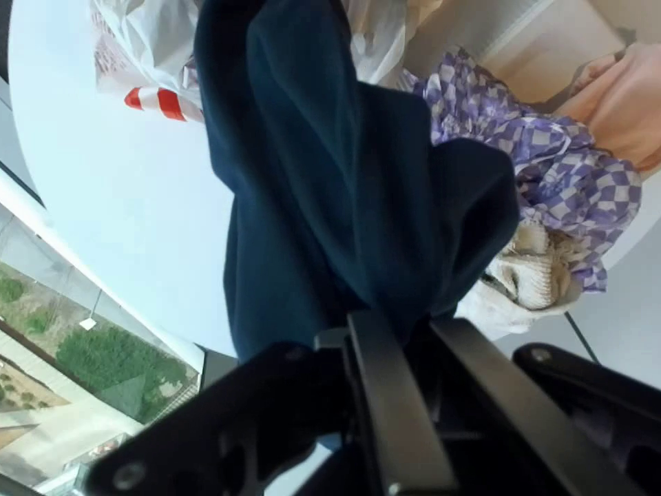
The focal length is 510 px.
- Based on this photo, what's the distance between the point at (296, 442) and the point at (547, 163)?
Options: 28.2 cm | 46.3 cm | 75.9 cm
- 46.3 cm
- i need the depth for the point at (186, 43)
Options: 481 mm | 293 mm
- 481 mm
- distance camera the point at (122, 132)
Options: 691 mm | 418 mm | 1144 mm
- 691 mm
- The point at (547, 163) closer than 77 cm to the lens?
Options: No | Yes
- Yes
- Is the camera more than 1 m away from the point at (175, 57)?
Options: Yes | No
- No
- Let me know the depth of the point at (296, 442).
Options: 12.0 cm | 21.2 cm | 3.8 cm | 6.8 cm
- 12.0 cm
